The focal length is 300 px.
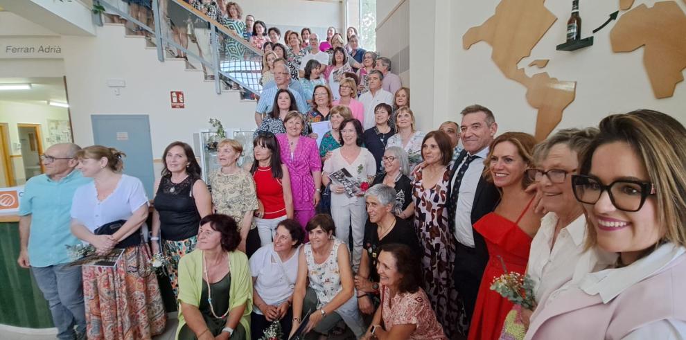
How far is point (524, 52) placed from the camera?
248 cm

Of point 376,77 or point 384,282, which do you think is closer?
point 384,282

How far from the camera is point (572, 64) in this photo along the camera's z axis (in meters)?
2.03

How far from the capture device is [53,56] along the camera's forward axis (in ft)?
19.0

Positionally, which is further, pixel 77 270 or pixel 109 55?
pixel 109 55

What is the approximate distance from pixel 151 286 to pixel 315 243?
1501mm

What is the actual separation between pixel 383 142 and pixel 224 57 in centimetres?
439

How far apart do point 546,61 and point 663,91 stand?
85cm

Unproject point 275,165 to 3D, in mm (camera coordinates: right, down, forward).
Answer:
(-628, -45, 2777)

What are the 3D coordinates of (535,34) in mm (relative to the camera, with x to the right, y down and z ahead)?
(1516, -1071, 2357)

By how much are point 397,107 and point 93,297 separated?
12.3ft

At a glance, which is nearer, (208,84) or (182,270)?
(182,270)

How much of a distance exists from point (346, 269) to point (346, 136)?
1.24 metres

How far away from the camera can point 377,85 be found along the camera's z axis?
4078mm

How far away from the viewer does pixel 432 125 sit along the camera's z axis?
147 inches

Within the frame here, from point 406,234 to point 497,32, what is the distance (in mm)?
2107

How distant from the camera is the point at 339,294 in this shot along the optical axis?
2.28m

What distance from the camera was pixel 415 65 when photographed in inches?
161

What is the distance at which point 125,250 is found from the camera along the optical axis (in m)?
2.36

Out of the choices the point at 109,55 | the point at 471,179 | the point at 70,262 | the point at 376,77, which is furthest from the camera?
the point at 109,55

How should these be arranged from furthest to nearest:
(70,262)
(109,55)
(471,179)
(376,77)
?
(109,55)
(376,77)
(70,262)
(471,179)

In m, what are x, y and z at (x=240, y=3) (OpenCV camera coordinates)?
(-3.46, -5.59, 10.05)

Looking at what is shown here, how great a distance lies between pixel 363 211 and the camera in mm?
2801
